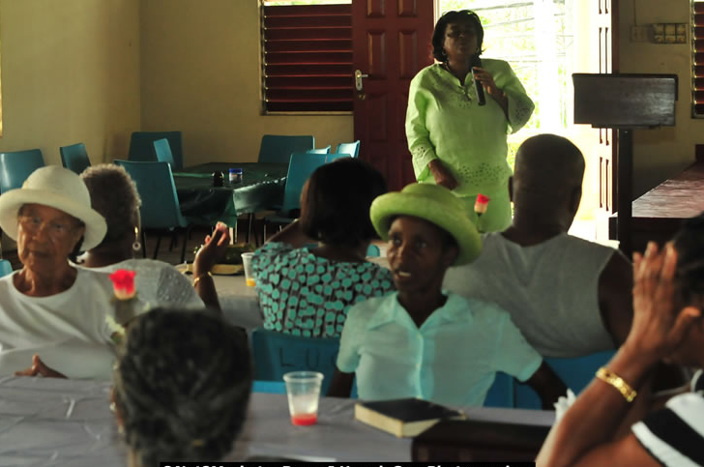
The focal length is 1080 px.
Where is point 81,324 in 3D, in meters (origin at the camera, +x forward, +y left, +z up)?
(2.91, 0.73, -0.25)

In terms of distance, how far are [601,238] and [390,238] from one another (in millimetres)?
6142

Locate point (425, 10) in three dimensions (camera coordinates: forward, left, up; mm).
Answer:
(9425, -638, 1953)

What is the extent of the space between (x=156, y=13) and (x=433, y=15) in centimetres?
279

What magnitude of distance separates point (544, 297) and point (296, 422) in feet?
2.76

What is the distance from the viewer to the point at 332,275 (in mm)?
2937

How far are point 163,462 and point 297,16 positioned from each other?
905 cm

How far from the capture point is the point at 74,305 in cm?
291

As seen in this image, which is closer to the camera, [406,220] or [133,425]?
[133,425]

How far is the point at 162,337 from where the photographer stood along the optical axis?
4.42 feet

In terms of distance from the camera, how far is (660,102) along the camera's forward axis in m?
4.08

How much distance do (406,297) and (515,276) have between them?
0.34 m

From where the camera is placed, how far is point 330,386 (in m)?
2.64

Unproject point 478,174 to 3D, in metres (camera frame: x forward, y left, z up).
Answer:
(5.01, -0.59, 0.27)

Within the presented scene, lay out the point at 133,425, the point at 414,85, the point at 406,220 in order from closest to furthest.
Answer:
the point at 133,425
the point at 406,220
the point at 414,85

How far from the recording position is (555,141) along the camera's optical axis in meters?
2.87

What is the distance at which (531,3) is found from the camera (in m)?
12.1

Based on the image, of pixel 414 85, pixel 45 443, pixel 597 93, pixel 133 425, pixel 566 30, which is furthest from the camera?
pixel 566 30

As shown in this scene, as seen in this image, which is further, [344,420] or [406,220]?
[406,220]

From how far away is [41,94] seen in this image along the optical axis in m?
8.80

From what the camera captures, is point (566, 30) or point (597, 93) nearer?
point (597, 93)

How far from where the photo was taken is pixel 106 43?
388 inches

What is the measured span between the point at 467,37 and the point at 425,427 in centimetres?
320
